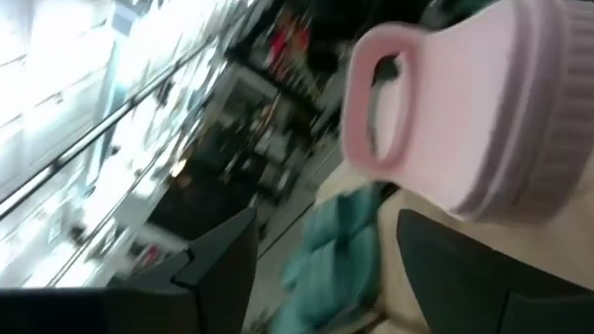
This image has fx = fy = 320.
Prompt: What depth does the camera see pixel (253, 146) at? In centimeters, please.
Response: 491.5

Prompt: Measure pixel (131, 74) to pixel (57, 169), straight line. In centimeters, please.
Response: 149.8

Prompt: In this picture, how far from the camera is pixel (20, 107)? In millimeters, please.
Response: 2859

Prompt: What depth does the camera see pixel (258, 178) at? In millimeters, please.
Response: 4953

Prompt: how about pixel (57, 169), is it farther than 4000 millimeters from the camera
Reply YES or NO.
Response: NO

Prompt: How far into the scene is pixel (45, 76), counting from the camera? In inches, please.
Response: 116.3

